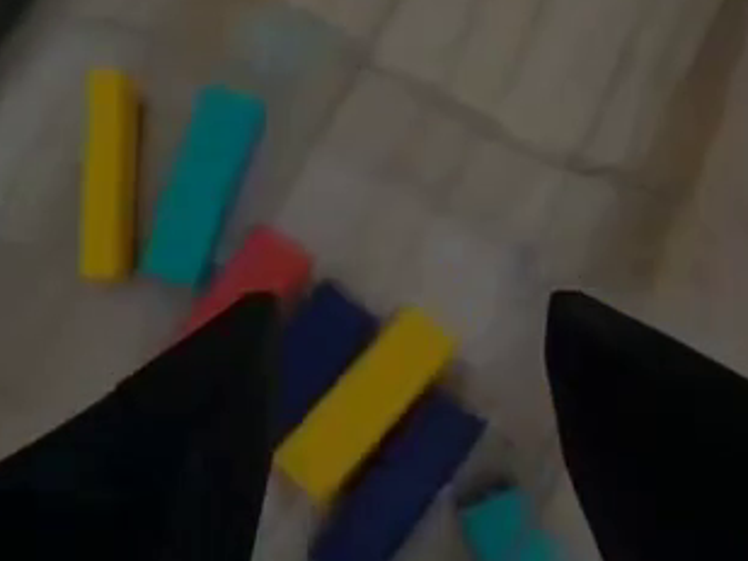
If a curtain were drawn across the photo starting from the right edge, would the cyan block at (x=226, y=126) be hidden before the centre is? No.
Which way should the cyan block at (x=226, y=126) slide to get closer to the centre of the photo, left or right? Right.
